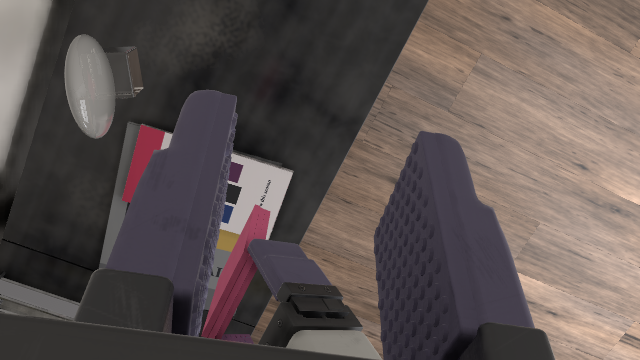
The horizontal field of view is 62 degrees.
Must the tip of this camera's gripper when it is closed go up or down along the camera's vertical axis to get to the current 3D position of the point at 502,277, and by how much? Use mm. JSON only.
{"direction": "down", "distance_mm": 18}

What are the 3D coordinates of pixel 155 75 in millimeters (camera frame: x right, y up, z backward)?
(-211, 134, -686)

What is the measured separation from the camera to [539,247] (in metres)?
1.700

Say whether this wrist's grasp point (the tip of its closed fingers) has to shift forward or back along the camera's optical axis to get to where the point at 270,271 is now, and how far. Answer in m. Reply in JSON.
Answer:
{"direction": "forward", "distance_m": 0.199}

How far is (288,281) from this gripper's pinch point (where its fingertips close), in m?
0.201

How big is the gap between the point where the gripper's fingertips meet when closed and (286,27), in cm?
57.6

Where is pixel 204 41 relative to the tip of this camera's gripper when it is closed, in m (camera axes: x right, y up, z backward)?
(-0.144, 0.172, -0.542)

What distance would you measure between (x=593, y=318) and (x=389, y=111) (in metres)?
1.044

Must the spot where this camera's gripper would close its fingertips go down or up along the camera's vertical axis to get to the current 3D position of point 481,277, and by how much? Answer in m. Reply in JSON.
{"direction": "down", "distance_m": 0.018}

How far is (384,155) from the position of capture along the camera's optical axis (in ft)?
5.073

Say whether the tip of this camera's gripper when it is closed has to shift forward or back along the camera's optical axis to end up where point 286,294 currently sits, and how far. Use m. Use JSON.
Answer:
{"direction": "forward", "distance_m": 0.180}

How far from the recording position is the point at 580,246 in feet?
5.603

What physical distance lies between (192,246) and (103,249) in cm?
75.2

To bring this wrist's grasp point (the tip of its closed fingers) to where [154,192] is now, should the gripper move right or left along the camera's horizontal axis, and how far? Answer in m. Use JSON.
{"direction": "left", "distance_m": 0.026}

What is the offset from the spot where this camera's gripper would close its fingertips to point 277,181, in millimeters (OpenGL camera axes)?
(-57, -4, -611)

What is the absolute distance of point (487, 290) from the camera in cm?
8.9

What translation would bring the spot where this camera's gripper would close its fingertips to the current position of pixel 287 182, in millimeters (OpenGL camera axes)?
(-44, -5, -612)

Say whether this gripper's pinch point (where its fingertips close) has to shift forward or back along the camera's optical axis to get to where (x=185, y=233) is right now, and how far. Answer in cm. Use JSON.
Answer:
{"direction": "back", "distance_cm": 4.6}

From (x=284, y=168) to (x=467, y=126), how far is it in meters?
0.929

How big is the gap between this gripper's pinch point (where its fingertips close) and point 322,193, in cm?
63.3
